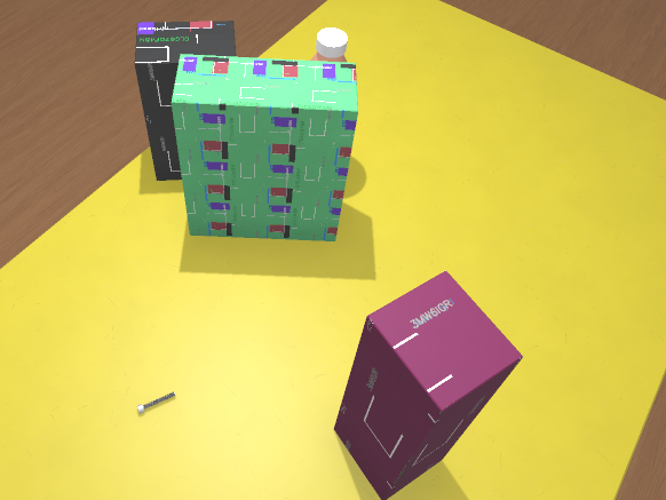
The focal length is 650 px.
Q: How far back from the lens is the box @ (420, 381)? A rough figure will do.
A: ~40cm
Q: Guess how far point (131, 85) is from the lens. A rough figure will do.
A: ~205cm
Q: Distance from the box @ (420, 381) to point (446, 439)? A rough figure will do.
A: ~13cm
